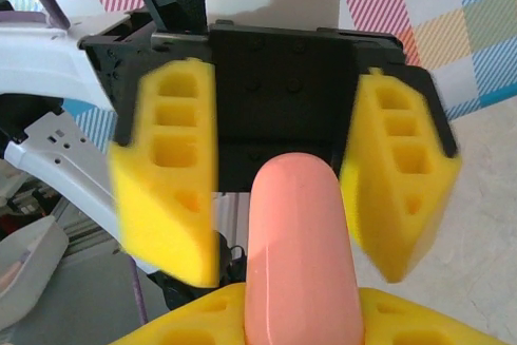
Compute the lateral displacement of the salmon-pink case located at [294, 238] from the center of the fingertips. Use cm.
0.2 left
